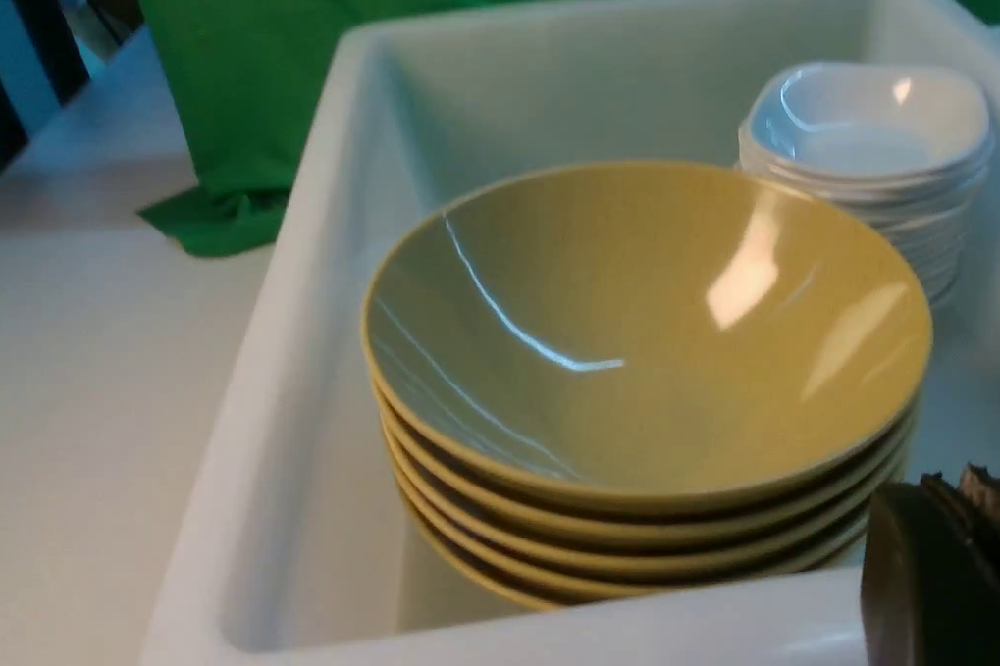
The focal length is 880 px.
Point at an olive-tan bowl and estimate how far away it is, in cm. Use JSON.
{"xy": [645, 333], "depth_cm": 44.5}
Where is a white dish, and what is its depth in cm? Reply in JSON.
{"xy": [868, 123], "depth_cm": 52.3}
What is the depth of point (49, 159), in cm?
85.0
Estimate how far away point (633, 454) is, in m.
0.41
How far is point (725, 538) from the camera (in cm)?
29.4
